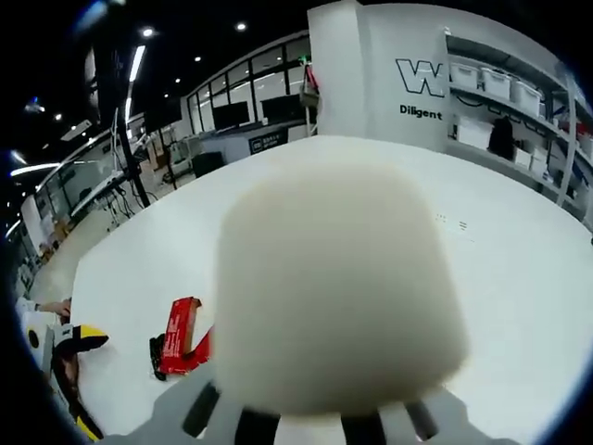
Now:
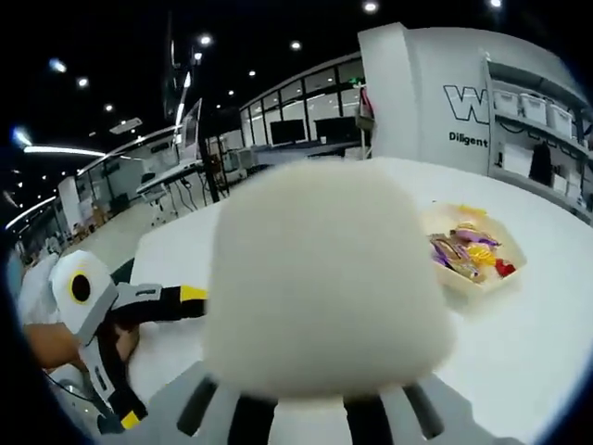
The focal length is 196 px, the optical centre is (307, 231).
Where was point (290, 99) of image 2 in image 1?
[238, 81]
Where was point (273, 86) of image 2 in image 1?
[220, 70]
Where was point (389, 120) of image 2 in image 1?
[335, 96]
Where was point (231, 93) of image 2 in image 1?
[177, 81]
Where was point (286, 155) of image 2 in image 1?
[231, 140]
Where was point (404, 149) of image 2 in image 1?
[351, 124]
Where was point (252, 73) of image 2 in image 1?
[198, 59]
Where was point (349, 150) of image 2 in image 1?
[293, 129]
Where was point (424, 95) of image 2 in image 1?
[374, 70]
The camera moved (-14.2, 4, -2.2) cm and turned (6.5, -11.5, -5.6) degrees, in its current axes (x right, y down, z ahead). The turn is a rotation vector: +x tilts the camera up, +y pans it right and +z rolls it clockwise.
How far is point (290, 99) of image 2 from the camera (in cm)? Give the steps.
Same point in image 1: (238, 81)
Lens distortion: too large to triangulate
Depth by eye: about 377.3 cm
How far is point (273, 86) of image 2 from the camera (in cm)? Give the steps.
Same point in image 1: (220, 70)
Lens distortion: too large to triangulate
Depth by eye: about 373.1 cm
